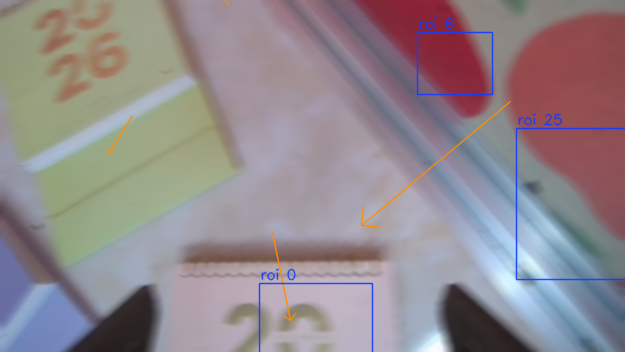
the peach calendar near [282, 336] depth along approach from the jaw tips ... 60 millimetres.
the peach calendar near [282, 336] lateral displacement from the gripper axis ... Left 10 millimetres.
